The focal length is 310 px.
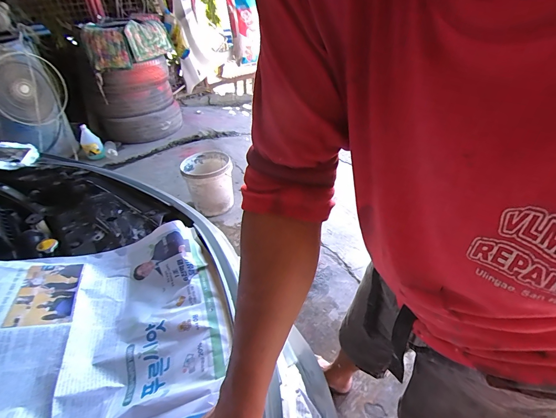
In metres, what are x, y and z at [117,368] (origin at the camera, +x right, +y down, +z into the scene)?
(-0.257, 0.256, 0.490)

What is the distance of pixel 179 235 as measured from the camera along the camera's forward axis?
644mm

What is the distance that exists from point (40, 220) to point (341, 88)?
35.99 inches

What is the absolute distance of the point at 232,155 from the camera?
2524 mm

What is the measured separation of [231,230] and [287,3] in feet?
5.220

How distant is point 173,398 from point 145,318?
0.546 ft

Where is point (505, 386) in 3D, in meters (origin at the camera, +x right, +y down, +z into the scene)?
(0.274, 0.213, 0.367)

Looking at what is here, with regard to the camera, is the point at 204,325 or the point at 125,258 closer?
the point at 204,325

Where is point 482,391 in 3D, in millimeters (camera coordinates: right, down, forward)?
(270, 241, 404)

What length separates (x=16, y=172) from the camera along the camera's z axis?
0.893 m

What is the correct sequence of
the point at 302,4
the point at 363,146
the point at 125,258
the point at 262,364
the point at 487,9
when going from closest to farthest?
the point at 487,9 < the point at 302,4 < the point at 363,146 < the point at 262,364 < the point at 125,258

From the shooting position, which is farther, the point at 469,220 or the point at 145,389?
the point at 145,389

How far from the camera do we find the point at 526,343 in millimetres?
297

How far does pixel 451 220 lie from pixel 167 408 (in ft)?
1.436

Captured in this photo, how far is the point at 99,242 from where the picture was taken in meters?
0.749

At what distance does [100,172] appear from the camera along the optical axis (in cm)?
91.7

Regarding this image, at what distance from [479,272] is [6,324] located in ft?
2.127

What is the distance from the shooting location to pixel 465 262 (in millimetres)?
228

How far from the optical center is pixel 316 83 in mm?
263

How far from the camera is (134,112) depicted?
8.248 feet

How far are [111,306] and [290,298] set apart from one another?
1.427ft

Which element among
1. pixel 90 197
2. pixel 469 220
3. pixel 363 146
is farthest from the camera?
pixel 90 197

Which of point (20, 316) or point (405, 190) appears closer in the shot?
point (405, 190)
